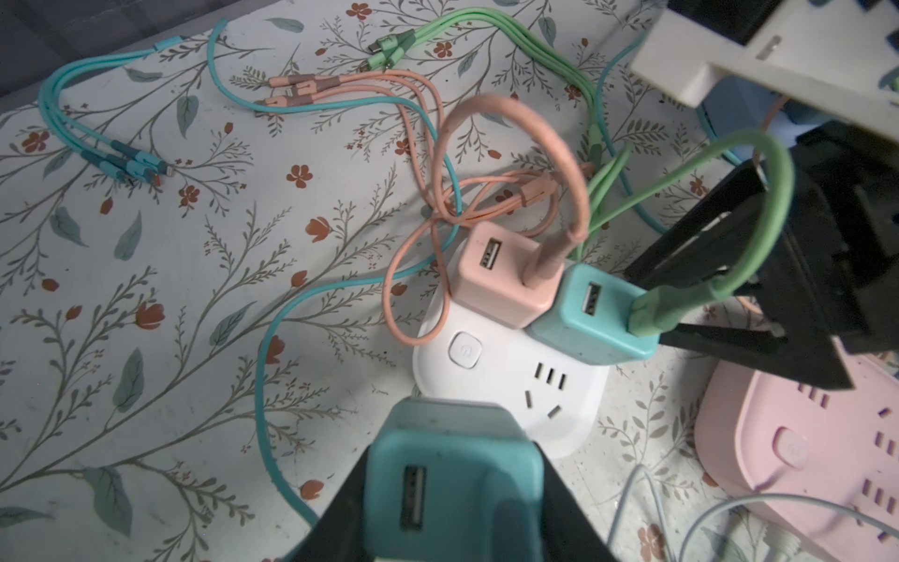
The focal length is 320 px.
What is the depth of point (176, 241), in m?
0.20
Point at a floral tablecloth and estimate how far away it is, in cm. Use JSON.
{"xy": [145, 292], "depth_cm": 18.9}
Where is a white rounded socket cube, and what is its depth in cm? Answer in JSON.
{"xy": [486, 384], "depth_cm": 15.7}
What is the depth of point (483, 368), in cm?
15.9
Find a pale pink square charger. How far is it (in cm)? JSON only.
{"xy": [501, 277], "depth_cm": 12.3}
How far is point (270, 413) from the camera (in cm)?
17.6
